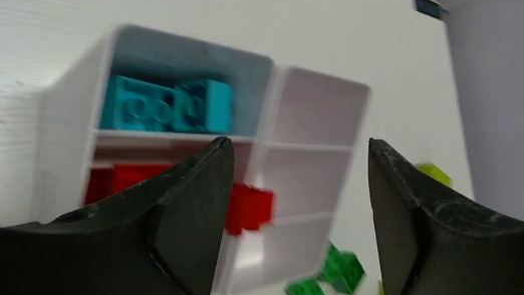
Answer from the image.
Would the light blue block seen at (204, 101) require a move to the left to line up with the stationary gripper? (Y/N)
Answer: N
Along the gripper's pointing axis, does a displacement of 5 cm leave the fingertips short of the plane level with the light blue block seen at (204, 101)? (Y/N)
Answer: Y
